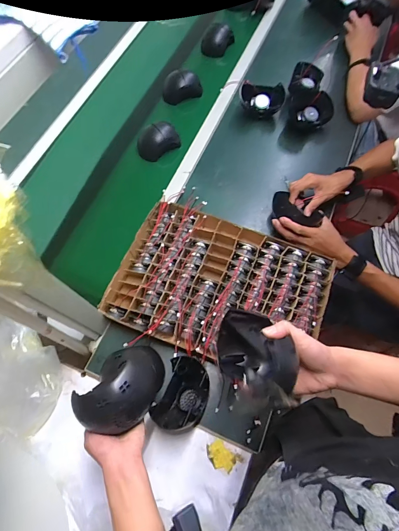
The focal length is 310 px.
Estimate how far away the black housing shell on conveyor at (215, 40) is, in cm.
107.4
